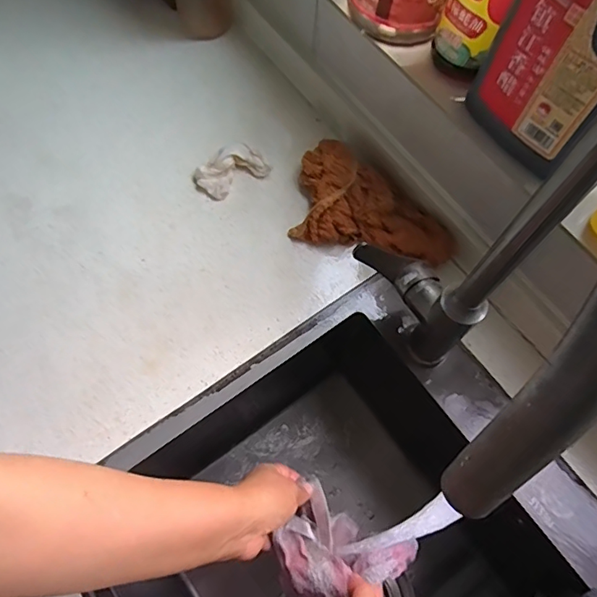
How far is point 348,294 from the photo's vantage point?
0.566 metres

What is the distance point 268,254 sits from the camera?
58.1 centimetres

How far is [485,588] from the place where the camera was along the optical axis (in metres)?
0.737

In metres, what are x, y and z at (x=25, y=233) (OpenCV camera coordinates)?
(-0.323, -0.077, 0.584)

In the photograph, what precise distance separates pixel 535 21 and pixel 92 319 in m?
0.500

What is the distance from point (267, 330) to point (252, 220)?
143mm

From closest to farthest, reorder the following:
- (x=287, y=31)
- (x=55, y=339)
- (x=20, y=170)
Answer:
(x=55, y=339) < (x=20, y=170) < (x=287, y=31)

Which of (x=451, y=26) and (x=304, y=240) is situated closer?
(x=451, y=26)

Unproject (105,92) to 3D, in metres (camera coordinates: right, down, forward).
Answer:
(-0.261, -0.279, 0.668)

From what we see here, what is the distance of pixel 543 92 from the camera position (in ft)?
1.321

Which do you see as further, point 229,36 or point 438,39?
point 229,36

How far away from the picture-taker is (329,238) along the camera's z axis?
1.881 ft

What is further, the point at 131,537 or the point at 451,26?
the point at 451,26

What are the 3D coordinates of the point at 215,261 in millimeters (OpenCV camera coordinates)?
(-96, -43, 574)

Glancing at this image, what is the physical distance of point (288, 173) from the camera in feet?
2.067

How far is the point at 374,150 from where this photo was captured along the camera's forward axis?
2.057 feet

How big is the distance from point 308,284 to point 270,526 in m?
0.258

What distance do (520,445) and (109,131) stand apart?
63.8 cm

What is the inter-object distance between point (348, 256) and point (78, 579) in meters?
0.402

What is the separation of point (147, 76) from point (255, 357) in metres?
0.416

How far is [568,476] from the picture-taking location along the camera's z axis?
50.5cm

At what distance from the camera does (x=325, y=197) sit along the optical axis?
0.561m

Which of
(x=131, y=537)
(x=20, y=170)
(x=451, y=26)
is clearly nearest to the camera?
(x=131, y=537)
